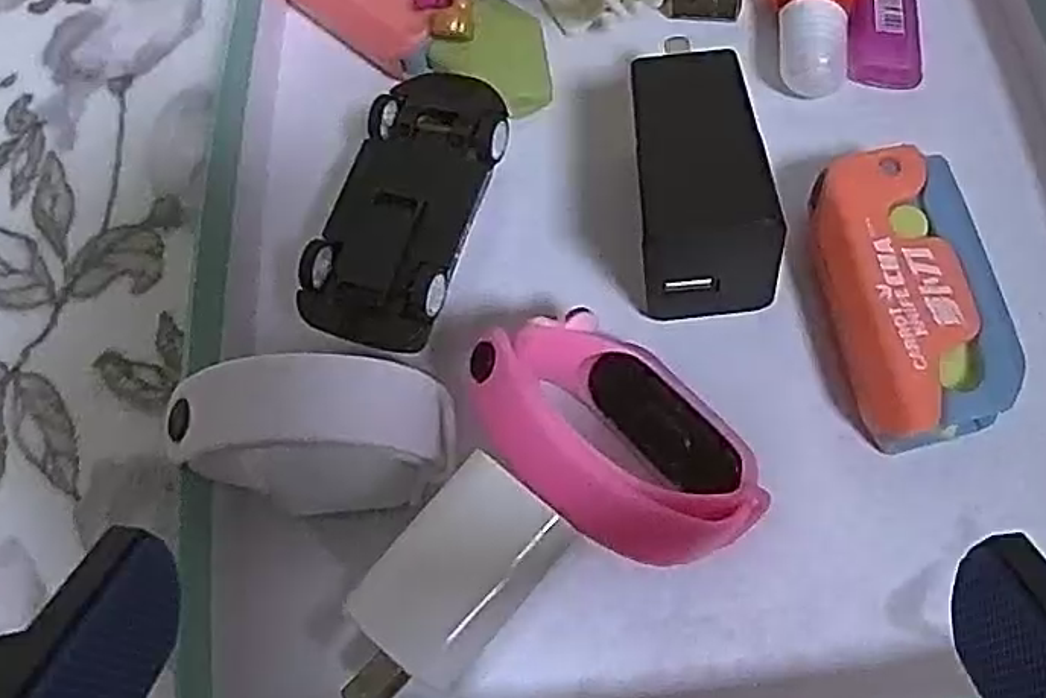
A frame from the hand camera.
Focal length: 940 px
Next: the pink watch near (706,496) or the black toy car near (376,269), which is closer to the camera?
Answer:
the pink watch
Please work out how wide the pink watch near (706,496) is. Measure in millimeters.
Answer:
~62 mm
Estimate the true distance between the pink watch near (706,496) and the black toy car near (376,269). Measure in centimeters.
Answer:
~8.9 cm
